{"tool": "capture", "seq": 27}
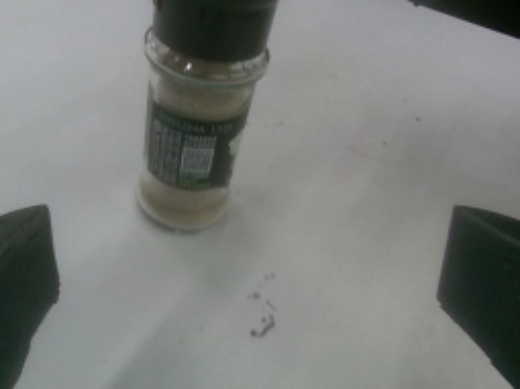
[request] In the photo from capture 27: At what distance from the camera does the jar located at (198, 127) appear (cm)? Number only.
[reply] 14.9
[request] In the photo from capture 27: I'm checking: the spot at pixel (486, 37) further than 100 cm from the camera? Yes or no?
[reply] No.
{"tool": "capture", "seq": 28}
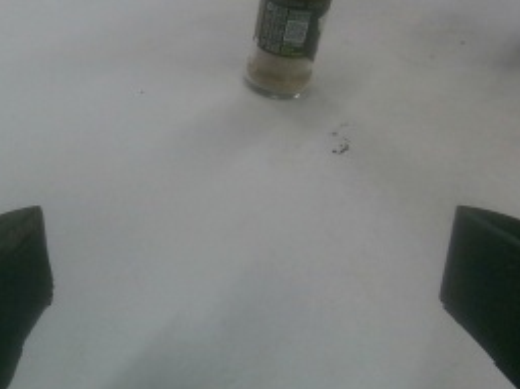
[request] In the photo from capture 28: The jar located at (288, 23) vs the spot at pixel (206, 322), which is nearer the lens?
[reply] spot at pixel (206, 322)
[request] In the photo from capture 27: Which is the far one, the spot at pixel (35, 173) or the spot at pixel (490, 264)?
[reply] spot at pixel (35, 173)
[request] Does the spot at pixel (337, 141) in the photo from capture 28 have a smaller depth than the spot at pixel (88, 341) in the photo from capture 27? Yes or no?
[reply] No.
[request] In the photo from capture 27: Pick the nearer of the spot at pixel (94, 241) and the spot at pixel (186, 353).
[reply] spot at pixel (186, 353)
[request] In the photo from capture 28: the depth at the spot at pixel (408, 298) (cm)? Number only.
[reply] 17.7
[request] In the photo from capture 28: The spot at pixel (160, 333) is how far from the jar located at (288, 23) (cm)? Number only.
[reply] 16.7
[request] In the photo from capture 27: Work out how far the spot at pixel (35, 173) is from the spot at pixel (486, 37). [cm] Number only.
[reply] 44.3
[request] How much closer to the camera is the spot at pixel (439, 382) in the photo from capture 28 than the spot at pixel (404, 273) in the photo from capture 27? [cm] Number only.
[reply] 4.9
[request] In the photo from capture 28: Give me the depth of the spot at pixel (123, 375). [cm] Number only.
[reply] 13.3
